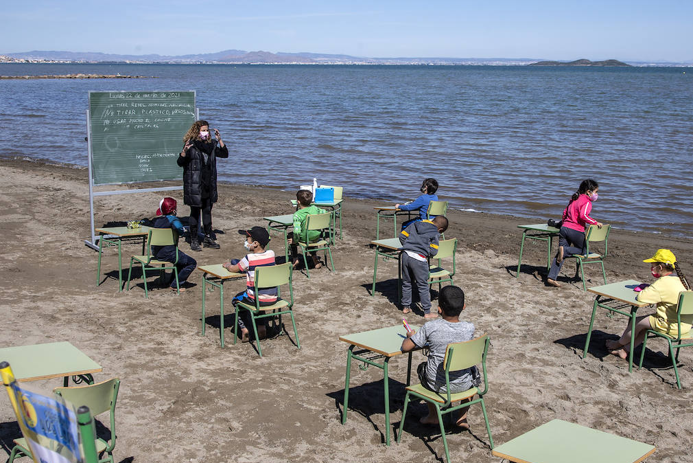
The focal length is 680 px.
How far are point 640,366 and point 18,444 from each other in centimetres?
540

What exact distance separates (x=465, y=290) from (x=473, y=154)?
15493 millimetres

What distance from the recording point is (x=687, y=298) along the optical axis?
597 cm

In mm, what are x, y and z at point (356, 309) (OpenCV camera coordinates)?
(121, 927, 8114)

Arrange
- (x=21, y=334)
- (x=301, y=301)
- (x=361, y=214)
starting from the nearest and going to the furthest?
(x=21, y=334) < (x=301, y=301) < (x=361, y=214)

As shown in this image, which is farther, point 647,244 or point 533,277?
point 647,244

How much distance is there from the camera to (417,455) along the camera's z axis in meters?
4.94

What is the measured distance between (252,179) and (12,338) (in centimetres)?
1301

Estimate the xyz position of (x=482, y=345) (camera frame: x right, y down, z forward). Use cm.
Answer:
(94, 79, 467)

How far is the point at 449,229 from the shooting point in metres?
12.9

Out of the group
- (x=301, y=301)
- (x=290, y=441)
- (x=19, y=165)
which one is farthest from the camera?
(x=19, y=165)

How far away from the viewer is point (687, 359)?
676 centimetres

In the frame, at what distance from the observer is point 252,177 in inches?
786

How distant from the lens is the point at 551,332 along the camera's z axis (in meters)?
7.44

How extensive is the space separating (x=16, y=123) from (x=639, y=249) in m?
30.8

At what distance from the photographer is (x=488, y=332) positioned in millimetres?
7451

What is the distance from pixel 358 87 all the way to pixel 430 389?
248ft

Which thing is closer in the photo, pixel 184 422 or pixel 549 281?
pixel 184 422

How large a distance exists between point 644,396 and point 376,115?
34964 millimetres

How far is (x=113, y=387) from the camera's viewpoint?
3.99m

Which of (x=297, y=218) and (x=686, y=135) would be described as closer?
(x=297, y=218)

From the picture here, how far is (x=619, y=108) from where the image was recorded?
45738 mm

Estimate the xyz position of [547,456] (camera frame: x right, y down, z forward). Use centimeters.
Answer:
(99, 111, 327)
